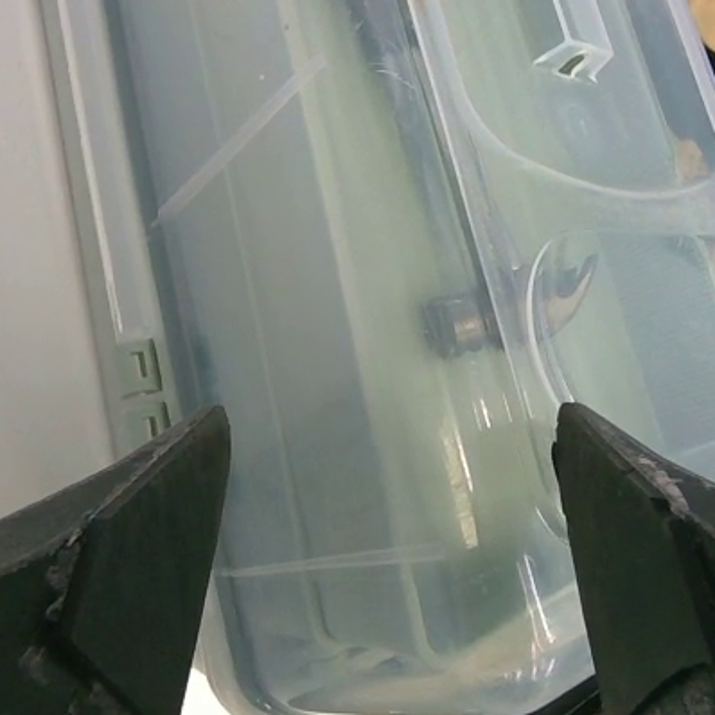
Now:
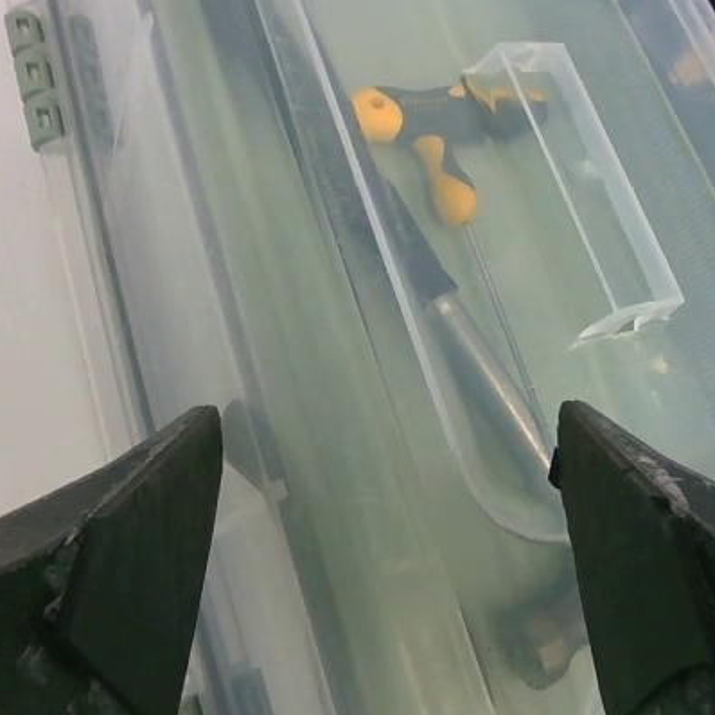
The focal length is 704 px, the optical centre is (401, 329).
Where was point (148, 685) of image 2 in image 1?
on the gripper
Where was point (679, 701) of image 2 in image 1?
on the gripper
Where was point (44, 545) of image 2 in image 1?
on the gripper
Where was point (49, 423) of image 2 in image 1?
out of view
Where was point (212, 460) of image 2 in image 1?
on the gripper
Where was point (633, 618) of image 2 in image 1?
on the gripper
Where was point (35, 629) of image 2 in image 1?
on the gripper
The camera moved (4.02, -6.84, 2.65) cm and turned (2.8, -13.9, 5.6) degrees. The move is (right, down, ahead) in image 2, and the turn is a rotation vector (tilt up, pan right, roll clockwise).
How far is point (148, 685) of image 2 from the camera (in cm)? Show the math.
In image 1: it moves with the camera, so can't triangulate
Depth ≈ 10.1 cm
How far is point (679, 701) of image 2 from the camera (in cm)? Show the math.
In image 1: it moves with the camera, so can't triangulate
Depth ≈ 8.6 cm
